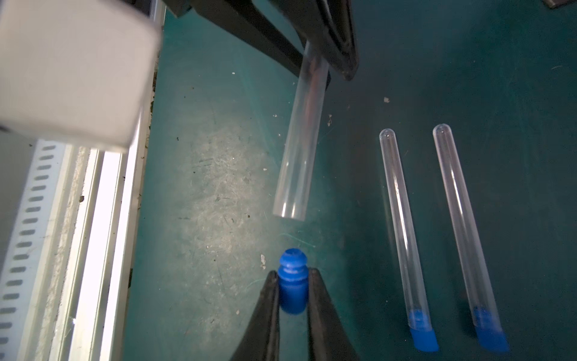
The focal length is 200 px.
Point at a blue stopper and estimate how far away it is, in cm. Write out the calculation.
Location: (293, 271)
Edges: (279, 281), (307, 281)
Size in the image = 307 - 279 = 28 px
Actual size ≈ 1.2 cm
Distance = focal length · actual size / size in the image = 200 · 1.2 / 28 = 8.6 cm
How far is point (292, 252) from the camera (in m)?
0.091
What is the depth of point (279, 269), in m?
0.089
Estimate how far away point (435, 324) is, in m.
0.155
